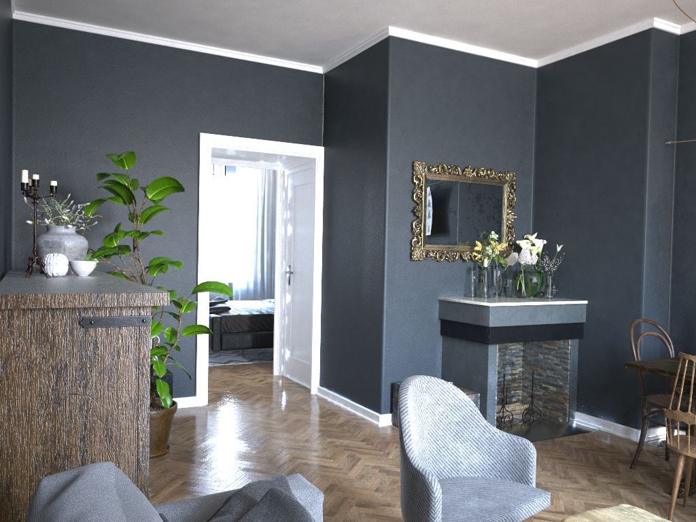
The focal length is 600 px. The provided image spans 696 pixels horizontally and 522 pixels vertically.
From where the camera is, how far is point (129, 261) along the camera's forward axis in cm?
478

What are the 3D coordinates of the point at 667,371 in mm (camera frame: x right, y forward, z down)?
(1663, 3140, 525)

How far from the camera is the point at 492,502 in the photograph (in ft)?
7.10

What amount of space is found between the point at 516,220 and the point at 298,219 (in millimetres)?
2163

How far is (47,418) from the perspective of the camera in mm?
1653

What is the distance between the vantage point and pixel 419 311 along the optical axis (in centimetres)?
473

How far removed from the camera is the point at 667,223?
14.5 ft

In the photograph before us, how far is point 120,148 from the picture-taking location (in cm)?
473

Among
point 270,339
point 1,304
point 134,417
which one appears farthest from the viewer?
point 270,339

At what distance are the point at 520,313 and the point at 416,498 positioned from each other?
267 centimetres

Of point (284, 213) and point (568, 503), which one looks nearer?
point (568, 503)

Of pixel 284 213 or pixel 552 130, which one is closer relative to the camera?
pixel 552 130

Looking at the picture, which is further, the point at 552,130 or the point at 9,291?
the point at 552,130

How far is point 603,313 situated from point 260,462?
2782 mm

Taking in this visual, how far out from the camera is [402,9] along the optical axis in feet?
13.7

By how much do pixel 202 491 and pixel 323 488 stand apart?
2.16ft

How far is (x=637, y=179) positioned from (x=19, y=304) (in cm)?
413

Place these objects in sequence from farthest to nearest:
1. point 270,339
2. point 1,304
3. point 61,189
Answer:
point 270,339
point 61,189
point 1,304

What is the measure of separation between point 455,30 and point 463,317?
7.11 feet

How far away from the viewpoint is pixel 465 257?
488cm

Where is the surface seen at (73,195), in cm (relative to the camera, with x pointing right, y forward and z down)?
(-208, 458, -57)

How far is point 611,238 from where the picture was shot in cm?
456

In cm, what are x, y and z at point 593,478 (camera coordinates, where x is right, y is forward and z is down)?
(145, 356, 123)
